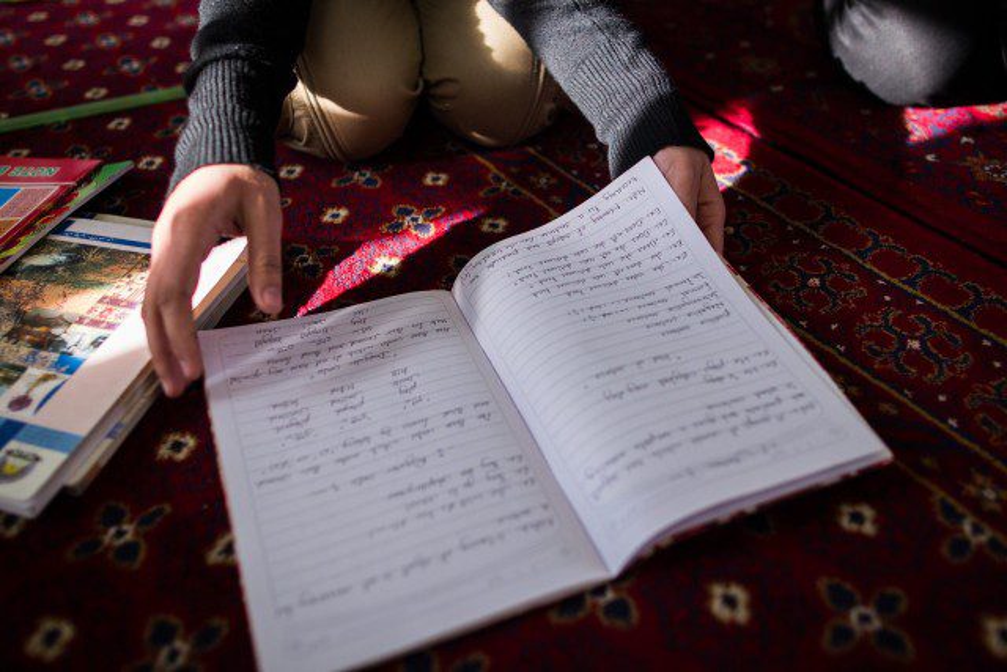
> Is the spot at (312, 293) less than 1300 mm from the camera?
Yes.
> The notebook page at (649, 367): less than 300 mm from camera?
No.
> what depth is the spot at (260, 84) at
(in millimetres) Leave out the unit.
548
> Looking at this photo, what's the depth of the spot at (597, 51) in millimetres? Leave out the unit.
591
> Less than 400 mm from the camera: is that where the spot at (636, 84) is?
No.
